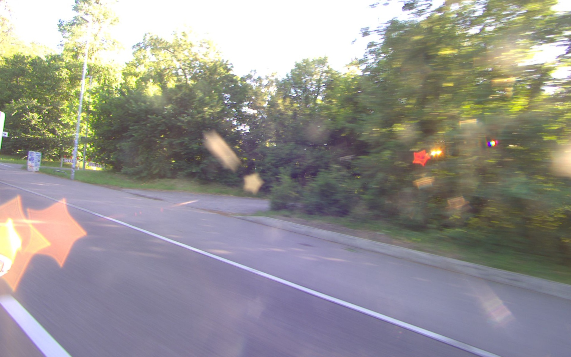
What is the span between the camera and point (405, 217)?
10540 mm

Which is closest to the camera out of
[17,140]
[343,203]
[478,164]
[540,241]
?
[540,241]

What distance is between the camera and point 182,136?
22.6 meters

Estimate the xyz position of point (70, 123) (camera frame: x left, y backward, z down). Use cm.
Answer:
(2555, -3459, -712)

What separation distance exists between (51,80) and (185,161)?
26922 mm

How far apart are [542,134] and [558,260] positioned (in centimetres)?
332

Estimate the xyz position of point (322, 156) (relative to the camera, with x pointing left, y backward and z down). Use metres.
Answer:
(-2.38, -19.73, -1.93)

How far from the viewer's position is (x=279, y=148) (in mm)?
19582

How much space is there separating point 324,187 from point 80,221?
820cm

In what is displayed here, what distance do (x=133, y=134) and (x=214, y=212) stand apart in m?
12.7

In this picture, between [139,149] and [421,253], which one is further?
[139,149]

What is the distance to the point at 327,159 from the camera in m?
19.2

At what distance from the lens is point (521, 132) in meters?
7.07

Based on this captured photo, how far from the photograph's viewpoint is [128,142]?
2406 centimetres

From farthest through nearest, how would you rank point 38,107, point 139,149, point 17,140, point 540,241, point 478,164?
point 17,140, point 38,107, point 139,149, point 478,164, point 540,241

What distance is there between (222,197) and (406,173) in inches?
424

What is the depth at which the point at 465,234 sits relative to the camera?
8448 mm

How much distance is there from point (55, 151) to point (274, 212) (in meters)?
34.7

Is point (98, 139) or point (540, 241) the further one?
point (98, 139)

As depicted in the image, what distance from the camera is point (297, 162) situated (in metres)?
19.1

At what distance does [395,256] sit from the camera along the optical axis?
8389 millimetres

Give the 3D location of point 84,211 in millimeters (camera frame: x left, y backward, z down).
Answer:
(5848, -8482, 711)

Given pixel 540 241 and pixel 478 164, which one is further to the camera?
pixel 478 164
